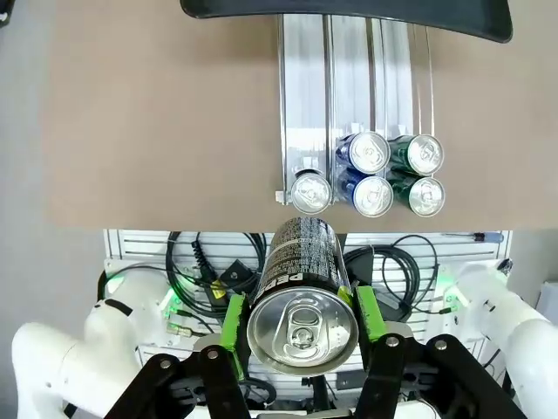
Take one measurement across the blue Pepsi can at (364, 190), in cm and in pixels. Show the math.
Physical size ≈ 4.6 cm
Endpoints: (359, 211), (368, 175)
Size in pixels = sqrt((368 - 359)^2 + (211 - 175)^2) = 37 px
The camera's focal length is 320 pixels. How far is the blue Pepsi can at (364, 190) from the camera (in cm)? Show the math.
Depth = focal length * physical size / size in pixels = 320 * 4.6 / 37 = 39.8 cm
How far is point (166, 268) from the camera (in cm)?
69.2
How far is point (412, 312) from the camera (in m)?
0.728
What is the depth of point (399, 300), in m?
0.709
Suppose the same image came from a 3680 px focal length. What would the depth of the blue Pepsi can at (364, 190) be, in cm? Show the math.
Depth = focal length * physical size / size in pixels = 3680 * 4.6 / 37 = 457.5 cm
